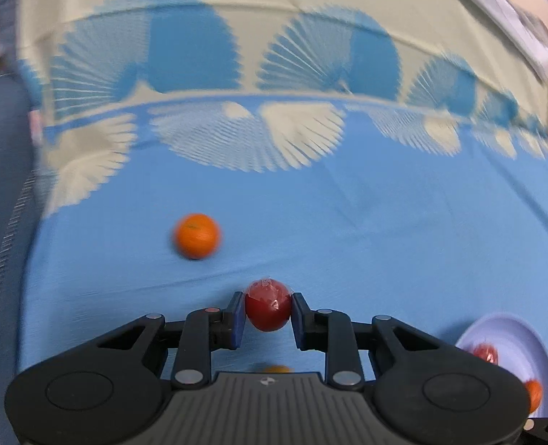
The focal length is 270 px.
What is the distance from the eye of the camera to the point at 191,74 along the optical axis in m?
0.313

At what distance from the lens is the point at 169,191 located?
0.891 ft

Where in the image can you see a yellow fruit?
(276, 369)

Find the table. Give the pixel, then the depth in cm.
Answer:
[386,245], 25.1 cm

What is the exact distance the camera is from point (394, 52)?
37.9 centimetres

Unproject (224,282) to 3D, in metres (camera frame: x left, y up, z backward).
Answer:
(0.040, -0.049, -0.212)

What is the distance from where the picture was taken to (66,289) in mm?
181

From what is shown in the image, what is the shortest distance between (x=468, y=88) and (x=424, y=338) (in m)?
0.692

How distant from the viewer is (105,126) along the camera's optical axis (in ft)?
0.963

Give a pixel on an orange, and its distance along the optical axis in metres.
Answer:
[196, 235], 0.208 metres

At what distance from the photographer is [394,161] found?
0.341 m

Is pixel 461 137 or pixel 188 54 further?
pixel 461 137

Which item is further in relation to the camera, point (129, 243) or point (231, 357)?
point (129, 243)

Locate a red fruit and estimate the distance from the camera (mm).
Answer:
(267, 309), 133 mm

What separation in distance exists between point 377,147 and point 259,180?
18.7cm

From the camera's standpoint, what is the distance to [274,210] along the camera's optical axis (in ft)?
0.871

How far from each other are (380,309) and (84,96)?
1.368 ft

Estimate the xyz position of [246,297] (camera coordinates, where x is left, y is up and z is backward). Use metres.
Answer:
(0.015, -0.040, -0.141)

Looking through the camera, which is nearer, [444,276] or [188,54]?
[444,276]

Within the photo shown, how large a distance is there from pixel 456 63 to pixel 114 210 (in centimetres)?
69.4

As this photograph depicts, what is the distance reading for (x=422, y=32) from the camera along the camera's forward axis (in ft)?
1.181
